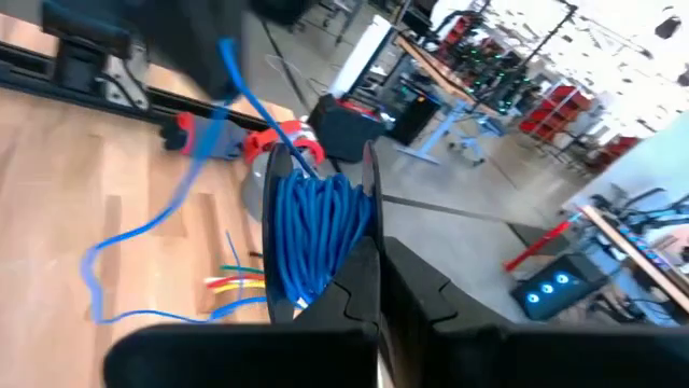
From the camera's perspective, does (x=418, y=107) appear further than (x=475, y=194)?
No

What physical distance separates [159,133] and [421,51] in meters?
3.356

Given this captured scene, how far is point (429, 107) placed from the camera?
11.308 feet

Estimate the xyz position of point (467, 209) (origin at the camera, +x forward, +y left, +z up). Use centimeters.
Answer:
(340.7, -122.4, -17.6)

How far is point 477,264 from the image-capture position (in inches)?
106.99

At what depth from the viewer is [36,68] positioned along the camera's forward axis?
0.453m

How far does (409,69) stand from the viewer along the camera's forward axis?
11.707 feet

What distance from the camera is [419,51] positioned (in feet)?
11.039

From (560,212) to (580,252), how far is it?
2790 millimetres

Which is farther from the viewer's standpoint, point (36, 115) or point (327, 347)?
point (36, 115)

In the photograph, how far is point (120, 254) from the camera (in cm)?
36.2

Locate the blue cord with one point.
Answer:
(312, 233)

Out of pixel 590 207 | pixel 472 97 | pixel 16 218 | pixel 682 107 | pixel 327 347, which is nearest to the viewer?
pixel 327 347

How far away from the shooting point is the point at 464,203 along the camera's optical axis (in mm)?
3486

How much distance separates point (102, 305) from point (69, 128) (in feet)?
0.827

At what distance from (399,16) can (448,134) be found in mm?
1722

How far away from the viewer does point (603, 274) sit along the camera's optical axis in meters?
2.474

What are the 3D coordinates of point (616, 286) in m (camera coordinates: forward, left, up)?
(2.571, -2.045, -0.708)
